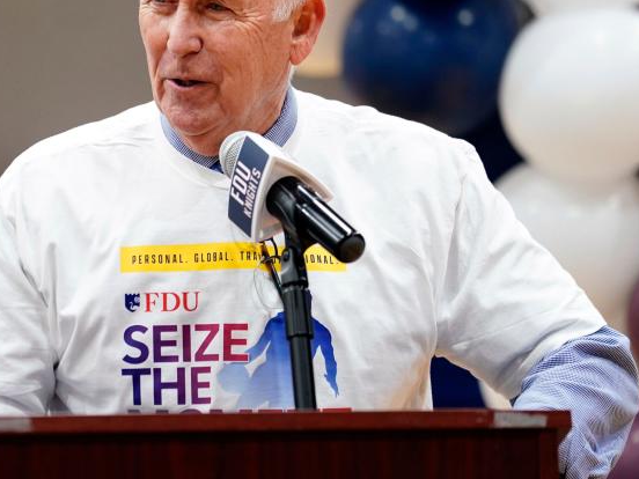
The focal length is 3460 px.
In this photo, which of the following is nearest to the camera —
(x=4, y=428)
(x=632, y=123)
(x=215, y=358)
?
(x=4, y=428)

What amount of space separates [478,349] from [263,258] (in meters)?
0.39

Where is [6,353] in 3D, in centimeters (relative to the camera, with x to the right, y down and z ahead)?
(-38, 14, 416)

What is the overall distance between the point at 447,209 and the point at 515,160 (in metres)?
2.89

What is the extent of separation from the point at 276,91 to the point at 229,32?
25cm

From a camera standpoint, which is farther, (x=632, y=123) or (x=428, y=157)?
(x=632, y=123)

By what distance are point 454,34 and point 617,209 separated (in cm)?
48

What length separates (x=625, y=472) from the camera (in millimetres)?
6637

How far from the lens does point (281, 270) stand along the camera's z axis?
3.37 metres

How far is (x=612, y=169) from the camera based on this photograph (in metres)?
6.61

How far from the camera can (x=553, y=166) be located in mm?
6619

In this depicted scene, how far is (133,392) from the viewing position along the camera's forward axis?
4166 mm

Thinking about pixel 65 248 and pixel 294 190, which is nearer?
pixel 294 190

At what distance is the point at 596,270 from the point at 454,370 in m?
2.89

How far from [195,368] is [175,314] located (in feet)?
0.27

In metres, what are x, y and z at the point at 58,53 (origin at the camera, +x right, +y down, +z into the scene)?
(-0.81, -0.58, 10.75)

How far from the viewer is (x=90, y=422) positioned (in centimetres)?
297

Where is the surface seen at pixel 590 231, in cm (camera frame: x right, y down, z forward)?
(52, -1, 661)

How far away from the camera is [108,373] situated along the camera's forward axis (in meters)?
4.18

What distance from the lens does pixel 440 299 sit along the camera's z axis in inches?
173

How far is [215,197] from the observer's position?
434cm

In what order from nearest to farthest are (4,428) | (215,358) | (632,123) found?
(4,428) → (215,358) → (632,123)

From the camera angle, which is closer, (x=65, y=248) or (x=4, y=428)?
(x=4, y=428)
